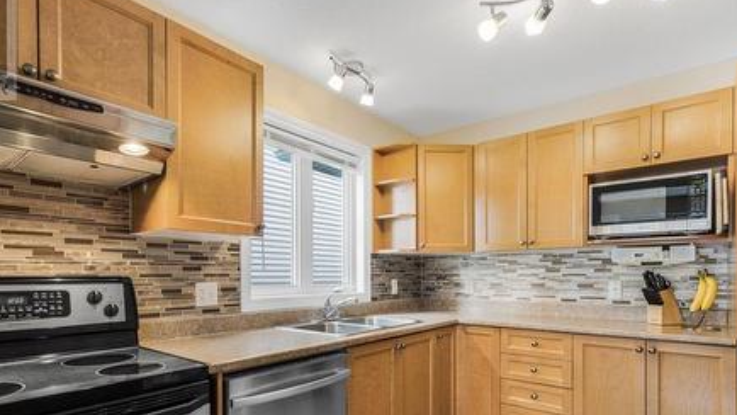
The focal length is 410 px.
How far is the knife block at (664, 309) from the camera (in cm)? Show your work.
Opposite edges: (667, 288), (667, 326)
Actual size: about 21.5 cm
Size in the image = 326 - 288 = 38 px
Distance from the camera = focal length * actual size / size in the image = 410 * 21.5 / 38 = 232.0 cm
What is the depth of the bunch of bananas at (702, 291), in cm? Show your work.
Opposite edges: (704, 269), (694, 312)
Actual size: about 24.1 cm
Size in the image = sqrt((704 - 694)^2 + (312 - 269)^2) = 44 px
Distance from the camera = focal length * actual size / size in the image = 410 * 24.1 / 44 = 224.6 cm
